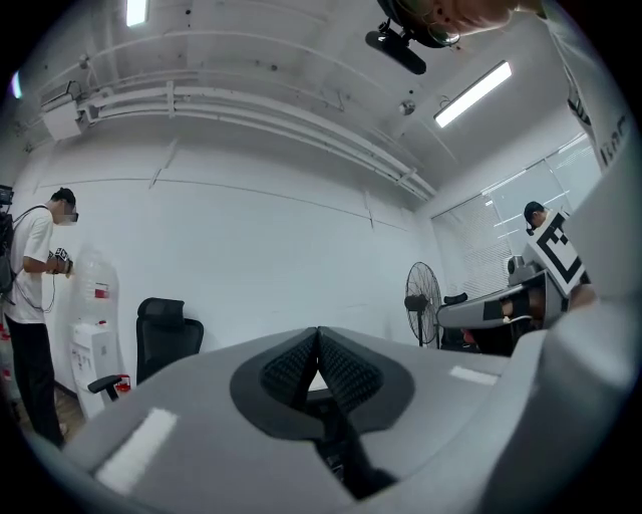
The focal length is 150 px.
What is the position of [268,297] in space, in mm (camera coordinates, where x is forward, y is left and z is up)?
(1130, 403, -343)

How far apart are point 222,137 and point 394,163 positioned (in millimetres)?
2207

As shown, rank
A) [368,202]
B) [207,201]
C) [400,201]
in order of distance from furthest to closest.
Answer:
1. [400,201]
2. [368,202]
3. [207,201]

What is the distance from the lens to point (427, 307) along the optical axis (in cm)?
133.7

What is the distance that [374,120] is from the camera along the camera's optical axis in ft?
6.57

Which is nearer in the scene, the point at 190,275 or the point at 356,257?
the point at 190,275

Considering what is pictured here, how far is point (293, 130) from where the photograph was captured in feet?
4.24

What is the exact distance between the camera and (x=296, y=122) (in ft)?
4.11

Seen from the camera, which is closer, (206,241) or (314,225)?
(206,241)

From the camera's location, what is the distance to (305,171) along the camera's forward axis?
5.767ft

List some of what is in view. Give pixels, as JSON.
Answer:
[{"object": "person", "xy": [35, 300]}, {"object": "water dispenser", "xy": [94, 337]}]

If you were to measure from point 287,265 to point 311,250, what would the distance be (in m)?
0.29

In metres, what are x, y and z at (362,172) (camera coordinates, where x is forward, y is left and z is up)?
(2.386, -0.742, 1.420)

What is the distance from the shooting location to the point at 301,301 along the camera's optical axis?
4.080 ft

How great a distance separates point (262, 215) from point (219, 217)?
376mm

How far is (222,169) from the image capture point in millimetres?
1249

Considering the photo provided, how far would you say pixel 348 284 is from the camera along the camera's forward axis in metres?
1.52

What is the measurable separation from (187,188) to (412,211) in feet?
11.90
